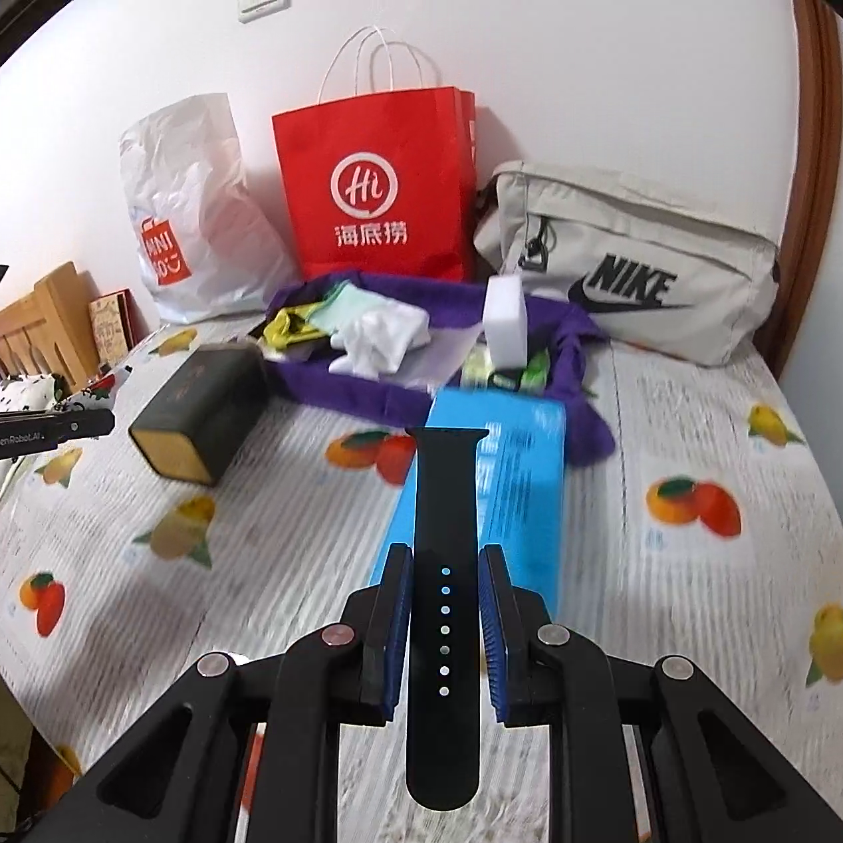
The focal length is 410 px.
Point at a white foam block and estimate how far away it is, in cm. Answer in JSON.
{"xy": [504, 322], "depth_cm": 30.4}
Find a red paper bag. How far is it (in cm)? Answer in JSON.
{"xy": [379, 175], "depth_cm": 39.0}
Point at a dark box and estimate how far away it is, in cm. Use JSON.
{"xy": [202, 415], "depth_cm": 26.8}
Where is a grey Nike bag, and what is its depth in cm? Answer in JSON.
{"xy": [667, 274], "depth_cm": 34.9}
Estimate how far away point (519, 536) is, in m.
0.191
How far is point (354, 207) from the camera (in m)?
0.422
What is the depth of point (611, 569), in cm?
23.4
